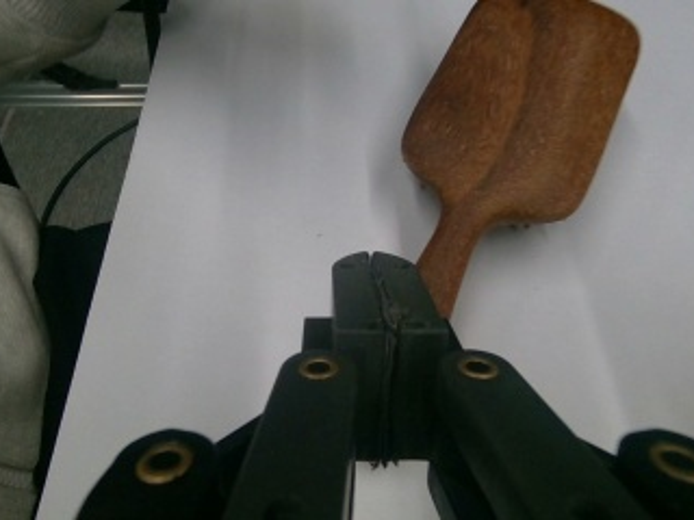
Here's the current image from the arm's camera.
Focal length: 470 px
point column 276, row 76 distance from lens: 27.3 cm
point column 20, row 139 distance from lens: 108.9 cm
point column 172, row 354 distance from lens: 19.1 cm
point column 380, row 94 distance from lens: 26.7 cm
point column 165, row 263 distance from lens: 21.1 cm
point column 274, row 27 distance from lens: 29.5 cm
point column 163, row 401 camera distance: 18.1 cm
